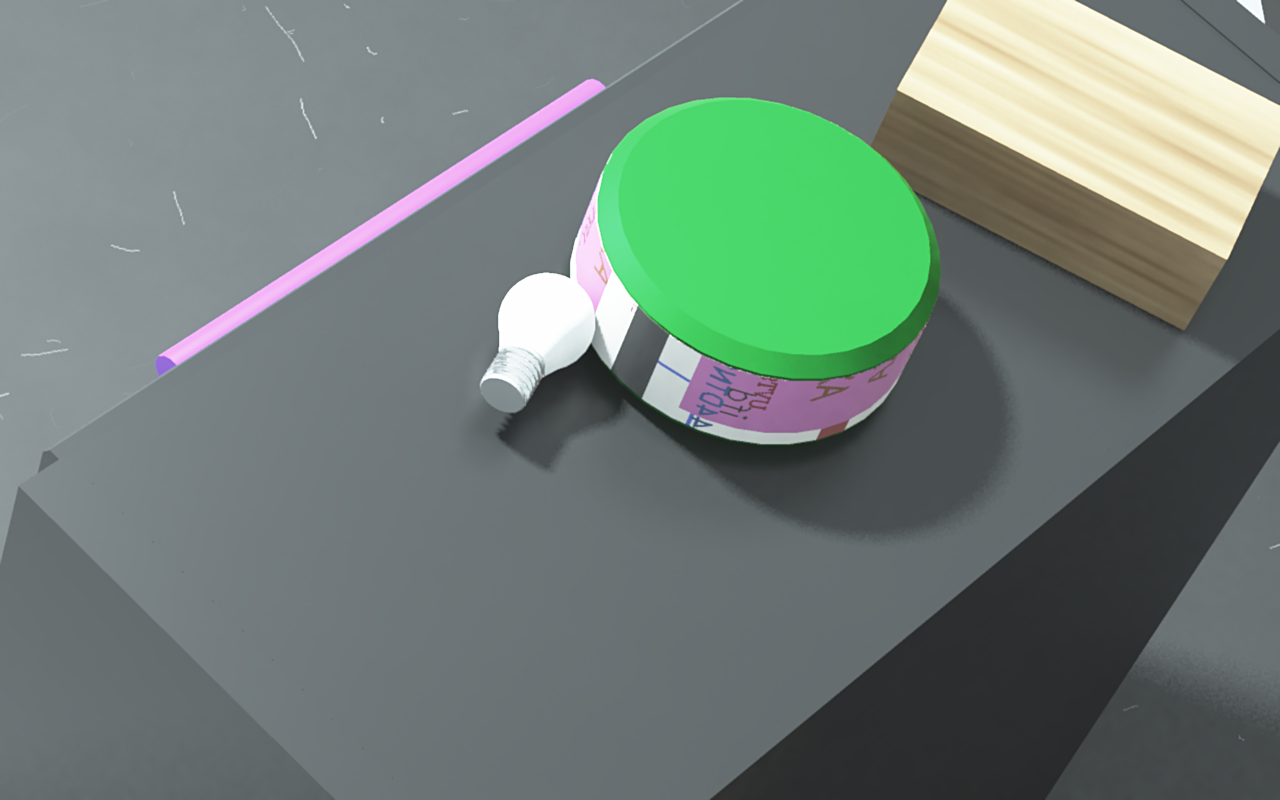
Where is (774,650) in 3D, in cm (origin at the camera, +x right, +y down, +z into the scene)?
(3.1, 5.7, 90.2)

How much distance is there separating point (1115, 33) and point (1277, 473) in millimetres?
445

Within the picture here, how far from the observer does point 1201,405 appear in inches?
39.21

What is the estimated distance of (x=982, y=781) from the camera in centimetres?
115.9

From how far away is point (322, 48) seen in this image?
4.685ft

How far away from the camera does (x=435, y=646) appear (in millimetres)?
879

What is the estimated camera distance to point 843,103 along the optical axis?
1.01 metres

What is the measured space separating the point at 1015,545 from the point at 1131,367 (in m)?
0.07

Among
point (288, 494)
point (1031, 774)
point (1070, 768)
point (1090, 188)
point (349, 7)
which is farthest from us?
point (349, 7)

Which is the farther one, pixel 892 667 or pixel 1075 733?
pixel 1075 733

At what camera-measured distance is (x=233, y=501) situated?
88.8cm

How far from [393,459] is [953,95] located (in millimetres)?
179

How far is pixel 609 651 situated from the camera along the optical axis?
890 millimetres

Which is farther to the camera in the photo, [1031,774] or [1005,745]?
[1031,774]

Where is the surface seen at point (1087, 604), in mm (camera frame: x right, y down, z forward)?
(123, 56, 1079)

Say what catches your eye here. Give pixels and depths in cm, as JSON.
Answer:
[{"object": "block", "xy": [1083, 145], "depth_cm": 98.3}, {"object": "can", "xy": [755, 271], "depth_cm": 92.2}]

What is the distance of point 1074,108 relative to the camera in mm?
990

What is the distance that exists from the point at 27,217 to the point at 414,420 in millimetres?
464
